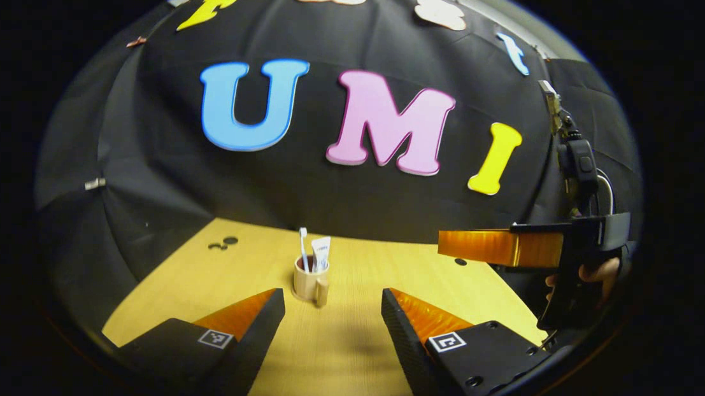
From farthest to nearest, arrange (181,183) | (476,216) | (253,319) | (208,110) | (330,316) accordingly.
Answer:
(476,216)
(181,183)
(208,110)
(330,316)
(253,319)

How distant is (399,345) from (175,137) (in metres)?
0.80

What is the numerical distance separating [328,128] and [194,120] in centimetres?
43.9

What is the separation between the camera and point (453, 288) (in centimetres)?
51.8

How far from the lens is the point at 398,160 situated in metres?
0.60

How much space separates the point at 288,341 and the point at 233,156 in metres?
0.59

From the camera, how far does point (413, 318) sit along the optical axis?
0.10 meters

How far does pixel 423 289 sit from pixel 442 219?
31.9 cm

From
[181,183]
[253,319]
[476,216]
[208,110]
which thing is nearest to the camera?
[253,319]

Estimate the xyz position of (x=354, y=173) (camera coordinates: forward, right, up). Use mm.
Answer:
(613, 6, 84)

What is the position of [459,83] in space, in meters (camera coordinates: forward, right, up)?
(0.506, 0.362, 0.432)

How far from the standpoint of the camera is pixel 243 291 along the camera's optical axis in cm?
39.8

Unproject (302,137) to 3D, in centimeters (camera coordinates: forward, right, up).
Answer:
(54.8, -14.0, 19.9)

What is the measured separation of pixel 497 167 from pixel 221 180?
1.00m

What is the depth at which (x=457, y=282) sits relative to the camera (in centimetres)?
54.8

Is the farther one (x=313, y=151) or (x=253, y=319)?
(x=313, y=151)

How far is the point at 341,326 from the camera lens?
360mm

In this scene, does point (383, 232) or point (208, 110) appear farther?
point (383, 232)

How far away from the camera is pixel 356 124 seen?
1.792ft

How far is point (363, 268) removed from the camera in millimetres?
584

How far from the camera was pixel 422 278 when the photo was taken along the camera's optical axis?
563 millimetres

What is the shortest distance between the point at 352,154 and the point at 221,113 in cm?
42.8

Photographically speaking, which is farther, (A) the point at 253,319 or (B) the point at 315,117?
(B) the point at 315,117
